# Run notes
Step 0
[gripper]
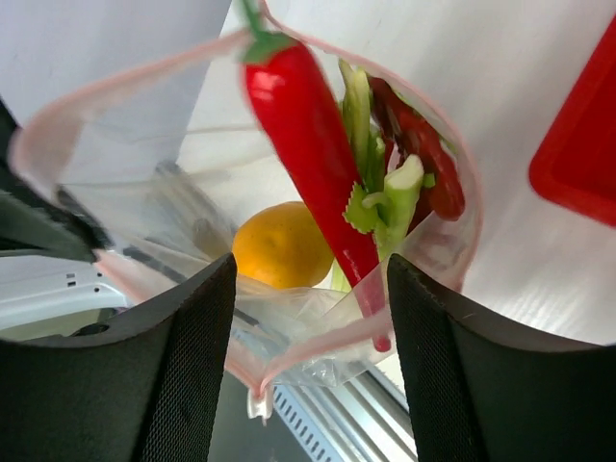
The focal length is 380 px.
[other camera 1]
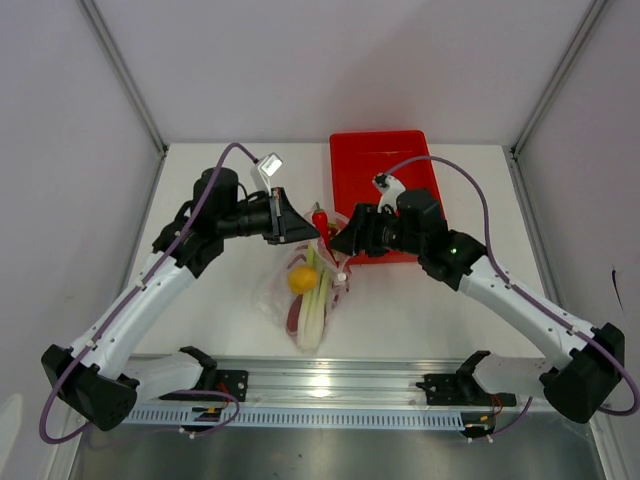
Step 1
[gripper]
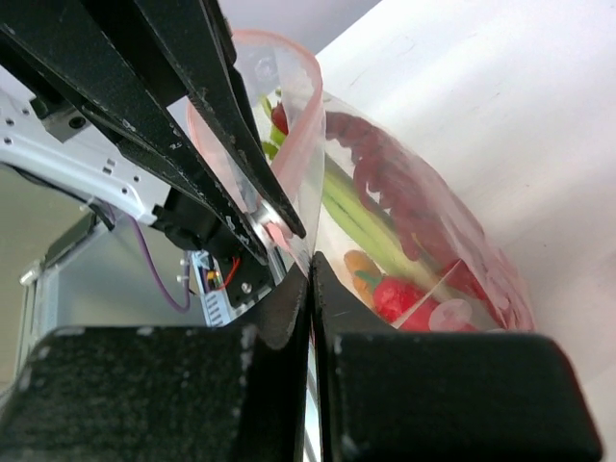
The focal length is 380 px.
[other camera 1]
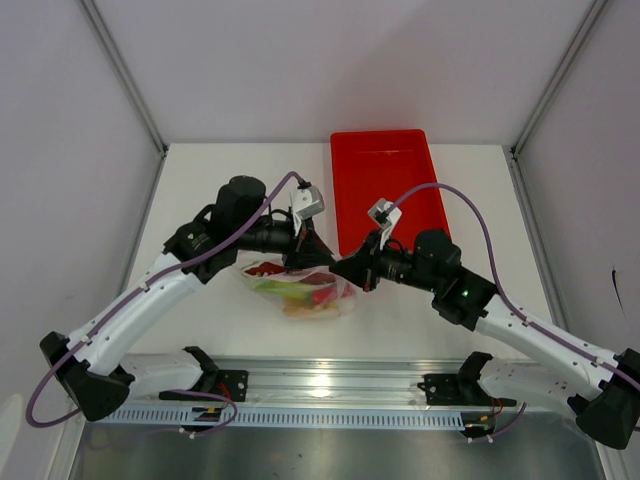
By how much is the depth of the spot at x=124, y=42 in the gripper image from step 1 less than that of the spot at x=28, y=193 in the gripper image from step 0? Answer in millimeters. 26
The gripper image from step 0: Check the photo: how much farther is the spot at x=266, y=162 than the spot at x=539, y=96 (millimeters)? 231
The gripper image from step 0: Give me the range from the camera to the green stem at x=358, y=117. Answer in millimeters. 176
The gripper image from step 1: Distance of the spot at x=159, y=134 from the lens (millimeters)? 112
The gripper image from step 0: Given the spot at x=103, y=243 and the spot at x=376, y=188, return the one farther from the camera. spot at x=376, y=188
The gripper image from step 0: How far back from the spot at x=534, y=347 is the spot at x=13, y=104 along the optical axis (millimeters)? 477
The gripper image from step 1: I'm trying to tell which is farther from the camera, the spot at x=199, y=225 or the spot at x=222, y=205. spot at x=199, y=225
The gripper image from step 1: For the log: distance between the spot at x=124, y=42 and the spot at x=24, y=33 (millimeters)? 23
